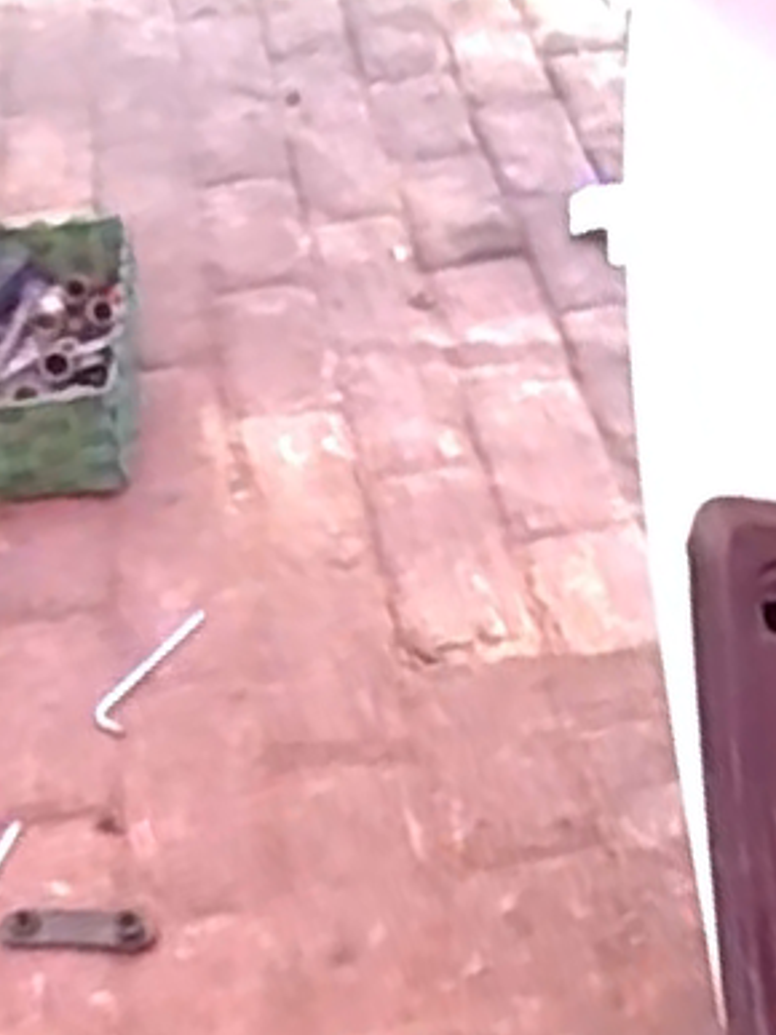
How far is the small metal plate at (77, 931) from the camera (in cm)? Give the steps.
Edges: (0, 928), (156, 933)
Actual size ≈ 9.8 cm
Size in the image = sqrt((156 - 0)^2 + (933 - 928)^2) = 156 px
Focal length ≈ 1730 px
Depth = focal length * actual size / size in the image = 1730 * 9.8 / 156 = 108.7 cm
